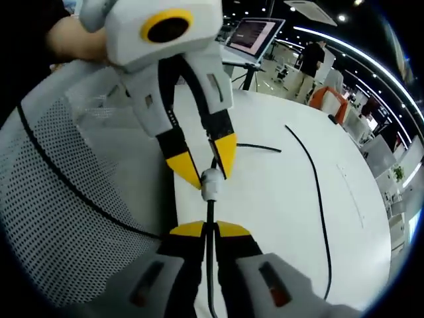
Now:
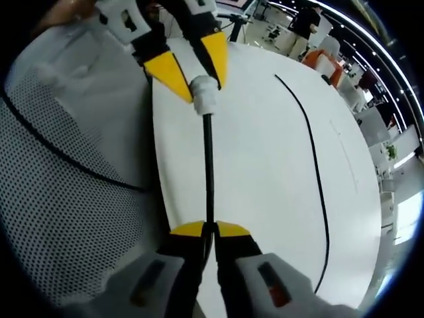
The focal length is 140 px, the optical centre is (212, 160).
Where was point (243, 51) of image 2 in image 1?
[254, 99]
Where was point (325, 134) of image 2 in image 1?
[330, 178]
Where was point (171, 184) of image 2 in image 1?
hidden
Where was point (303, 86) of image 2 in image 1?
[310, 131]
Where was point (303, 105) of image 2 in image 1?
[310, 151]
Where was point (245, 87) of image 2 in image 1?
[257, 140]
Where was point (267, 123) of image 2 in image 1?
[276, 175]
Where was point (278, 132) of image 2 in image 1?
[286, 183]
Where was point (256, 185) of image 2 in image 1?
[263, 233]
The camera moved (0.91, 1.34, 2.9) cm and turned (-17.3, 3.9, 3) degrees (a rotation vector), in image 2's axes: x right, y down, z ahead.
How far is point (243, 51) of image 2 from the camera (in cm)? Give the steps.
Same point in image 1: (254, 99)
Lens distortion: too large to triangulate
Depth ≈ 40.5 cm
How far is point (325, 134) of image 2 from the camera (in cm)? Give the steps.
Same point in image 1: (330, 178)
Lens distortion: too large to triangulate
Depth ≈ 31.7 cm
